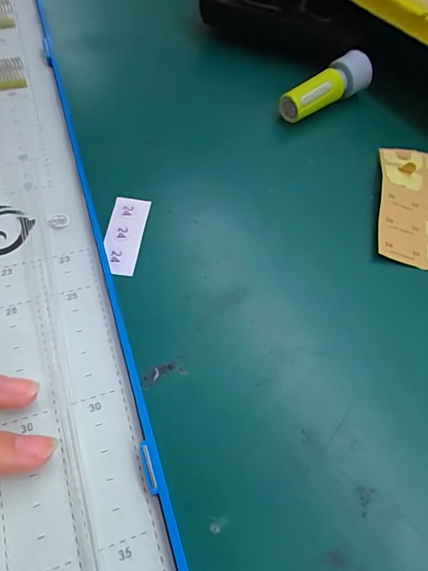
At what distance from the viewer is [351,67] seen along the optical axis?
0.813 ft

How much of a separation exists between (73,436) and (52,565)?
0.040 meters

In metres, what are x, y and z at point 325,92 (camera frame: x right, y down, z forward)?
(0.067, -0.116, 0.245)

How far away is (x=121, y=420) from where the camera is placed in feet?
0.523

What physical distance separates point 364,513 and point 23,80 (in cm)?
27.8

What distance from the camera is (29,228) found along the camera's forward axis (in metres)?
0.197

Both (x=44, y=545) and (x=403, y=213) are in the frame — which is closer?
(x=44, y=545)

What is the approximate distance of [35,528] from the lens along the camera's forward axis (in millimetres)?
139

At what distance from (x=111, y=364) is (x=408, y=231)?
166mm

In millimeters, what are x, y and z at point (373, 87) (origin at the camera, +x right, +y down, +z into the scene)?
(103, -128, 263)

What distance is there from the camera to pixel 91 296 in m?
0.183

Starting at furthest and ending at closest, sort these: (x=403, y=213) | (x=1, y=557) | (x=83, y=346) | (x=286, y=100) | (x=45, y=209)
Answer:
(x=286, y=100) > (x=403, y=213) > (x=45, y=209) > (x=83, y=346) > (x=1, y=557)

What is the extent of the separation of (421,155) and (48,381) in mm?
237

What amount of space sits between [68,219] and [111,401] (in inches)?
3.61

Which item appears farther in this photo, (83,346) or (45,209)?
(45,209)

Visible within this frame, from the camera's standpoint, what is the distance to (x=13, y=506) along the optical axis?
0.466ft

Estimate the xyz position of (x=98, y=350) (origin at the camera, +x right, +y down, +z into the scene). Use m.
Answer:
(-0.048, 0.027, 0.171)

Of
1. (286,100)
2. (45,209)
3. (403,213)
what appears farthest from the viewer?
(286,100)

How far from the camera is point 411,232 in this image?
0.218m

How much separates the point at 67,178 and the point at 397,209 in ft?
0.578

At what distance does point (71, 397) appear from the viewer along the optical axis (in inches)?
6.32

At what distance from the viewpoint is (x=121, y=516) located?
0.144 metres

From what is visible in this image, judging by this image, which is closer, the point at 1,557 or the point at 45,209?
the point at 1,557
